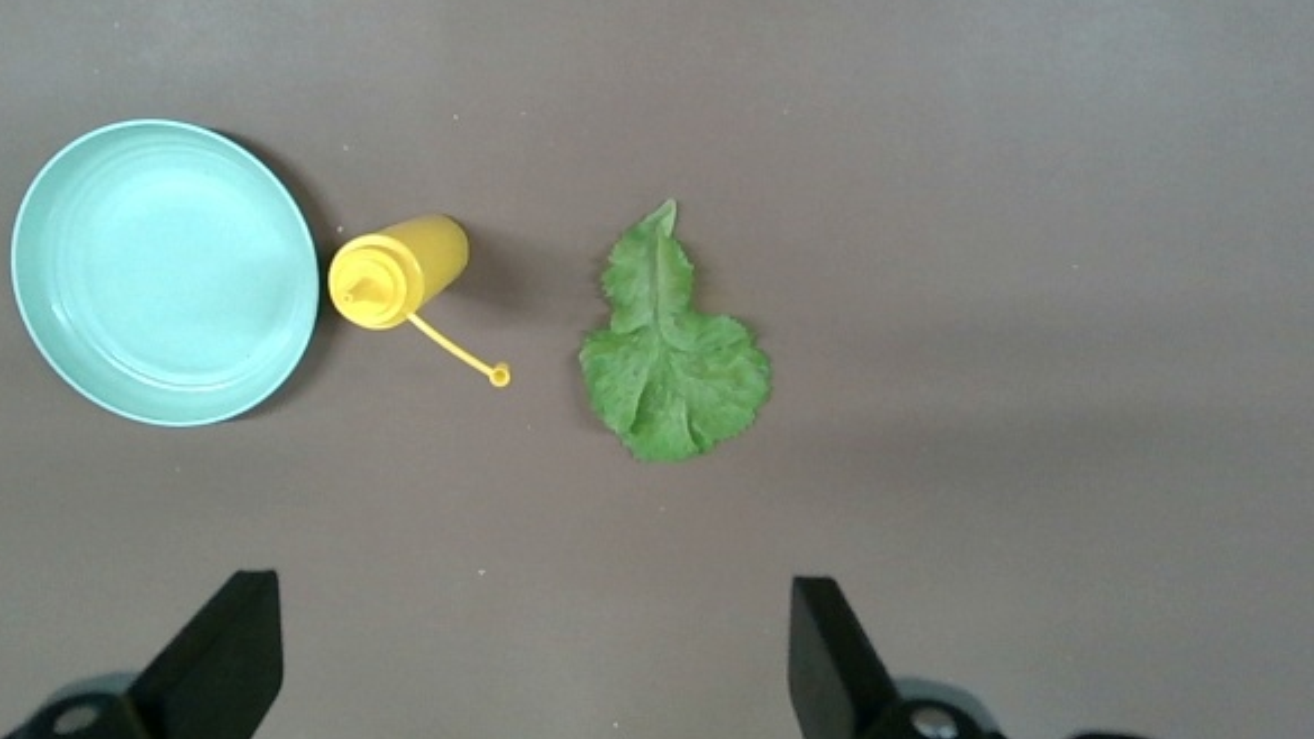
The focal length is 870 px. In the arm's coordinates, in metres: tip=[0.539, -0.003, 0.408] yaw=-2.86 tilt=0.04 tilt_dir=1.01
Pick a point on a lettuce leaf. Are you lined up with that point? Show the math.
Lettuce leaf: at (670, 347)
Going straight down, the gripper lands at: (597, 281)
Offset right in the picture: about 0.046 m
Offset up in the picture: about -0.041 m
Picture right, in the arm's axes = (cos(yaw), sin(yaw)) = (cos(-2.86), sin(-2.86)) = (-0.961, -0.278)
Picture up, in the arm's axes = (-sin(yaw), cos(yaw)) = (0.278, -0.961)
Move = offset right * picture right + offset up * picture up = 0.046 * (-0.961, -0.278) + (-0.041) * (0.278, -0.961) = (-0.056, 0.027) m
Goal = tip + move = (0.539, -0.003) + (-0.056, 0.027) = (0.483, 0.024) m
Length of the move = sqrt((-0.056)^2 + 0.027^2) = 0.062 m
Lined up (within 0.02 m)? 0.062 >= 0.02, so no
